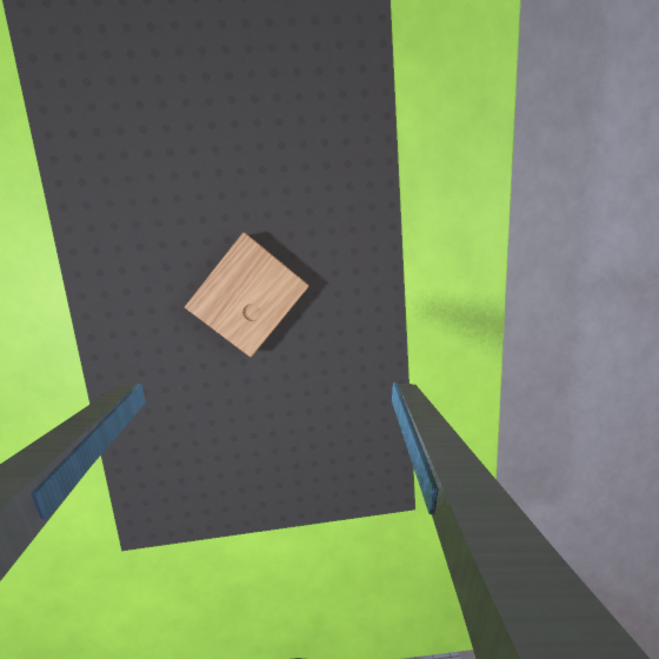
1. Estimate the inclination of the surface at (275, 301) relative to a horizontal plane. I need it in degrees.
0
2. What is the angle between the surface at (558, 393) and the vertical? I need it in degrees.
90
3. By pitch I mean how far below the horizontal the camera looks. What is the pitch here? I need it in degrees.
79
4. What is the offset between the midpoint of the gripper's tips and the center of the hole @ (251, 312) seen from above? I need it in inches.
1
